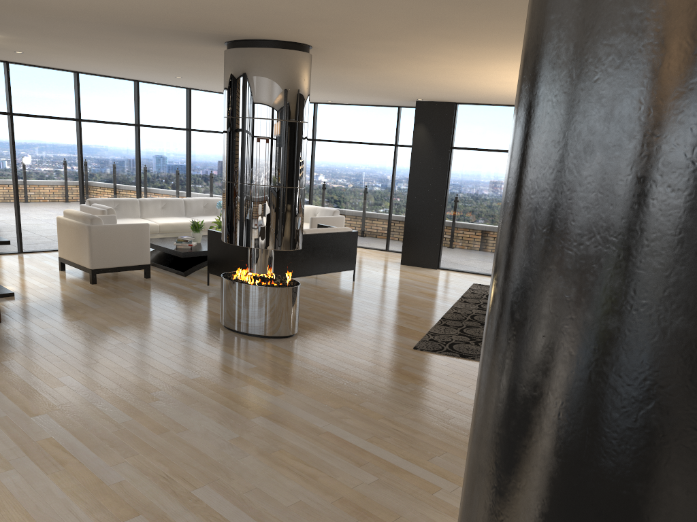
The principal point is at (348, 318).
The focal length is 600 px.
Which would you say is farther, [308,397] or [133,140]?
[133,140]

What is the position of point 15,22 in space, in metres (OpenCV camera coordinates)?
(-2.94, -2.62, 5.32)

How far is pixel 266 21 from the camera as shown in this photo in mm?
4479

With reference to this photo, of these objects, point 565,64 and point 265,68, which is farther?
point 265,68

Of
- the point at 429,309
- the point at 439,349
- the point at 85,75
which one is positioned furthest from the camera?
the point at 85,75

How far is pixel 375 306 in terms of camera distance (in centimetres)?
753

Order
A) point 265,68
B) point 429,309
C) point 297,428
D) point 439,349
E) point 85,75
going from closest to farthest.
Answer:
1. point 297,428
2. point 265,68
3. point 439,349
4. point 429,309
5. point 85,75

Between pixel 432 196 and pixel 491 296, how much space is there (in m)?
9.27

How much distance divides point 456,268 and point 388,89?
3.28m

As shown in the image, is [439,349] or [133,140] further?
[133,140]

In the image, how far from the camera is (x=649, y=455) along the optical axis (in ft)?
3.04

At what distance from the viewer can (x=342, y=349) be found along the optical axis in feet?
19.0

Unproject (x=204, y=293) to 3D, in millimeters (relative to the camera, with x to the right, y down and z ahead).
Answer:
(-1816, -319, 7580)

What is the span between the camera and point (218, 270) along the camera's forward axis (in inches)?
306

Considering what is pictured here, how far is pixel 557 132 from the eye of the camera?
0.92m

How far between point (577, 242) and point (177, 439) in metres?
3.37

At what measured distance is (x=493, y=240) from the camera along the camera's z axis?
10007mm

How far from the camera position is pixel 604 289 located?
91cm

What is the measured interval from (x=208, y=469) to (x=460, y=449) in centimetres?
162

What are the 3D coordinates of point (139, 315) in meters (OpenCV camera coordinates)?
(-2.24, -0.04, 6.45)

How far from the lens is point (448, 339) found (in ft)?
20.7

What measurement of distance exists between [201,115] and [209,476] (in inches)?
354

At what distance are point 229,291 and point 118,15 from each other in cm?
255
